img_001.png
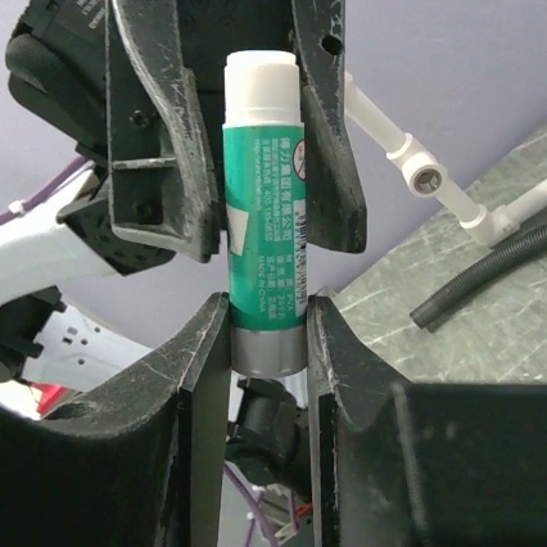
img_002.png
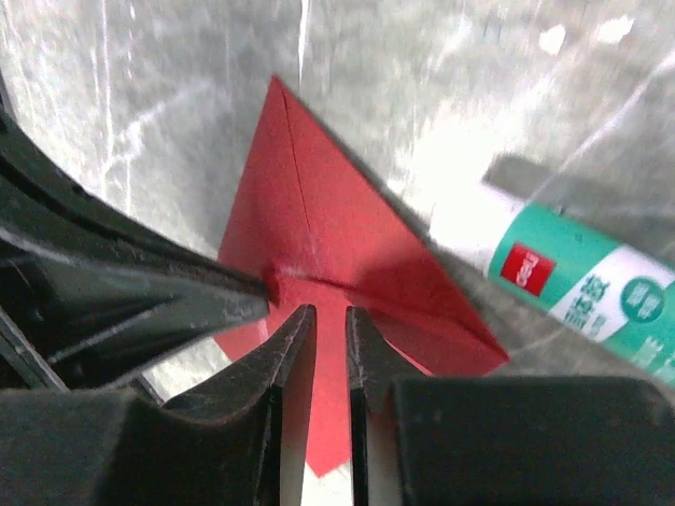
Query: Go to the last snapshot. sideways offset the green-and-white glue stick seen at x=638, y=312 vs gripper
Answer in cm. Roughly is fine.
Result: 6 centimeters right
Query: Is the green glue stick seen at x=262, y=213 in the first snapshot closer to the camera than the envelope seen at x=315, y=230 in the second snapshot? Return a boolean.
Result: true
